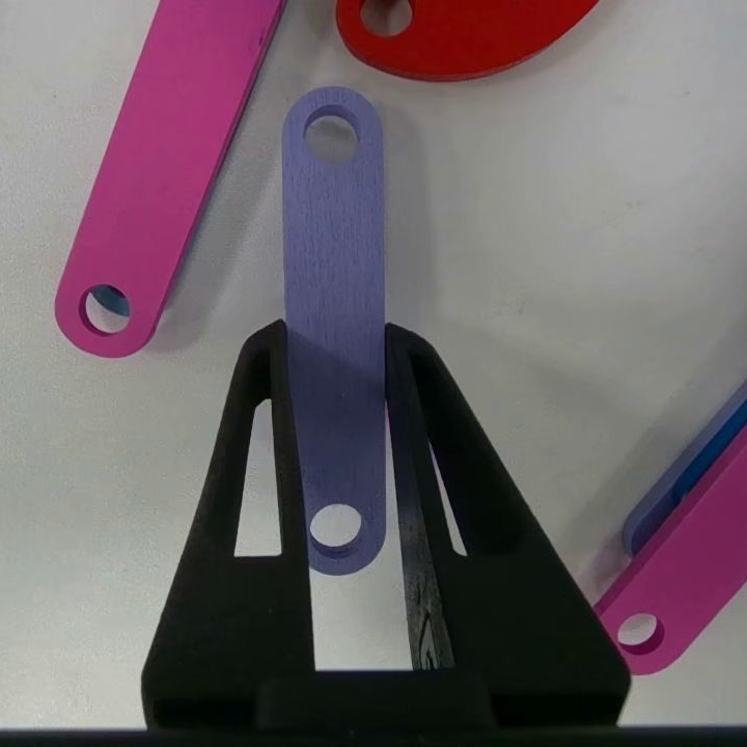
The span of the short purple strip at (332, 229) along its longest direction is 89 mm.
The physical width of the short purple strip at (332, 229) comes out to 17 mm.
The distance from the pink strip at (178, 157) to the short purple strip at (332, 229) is 32 mm.
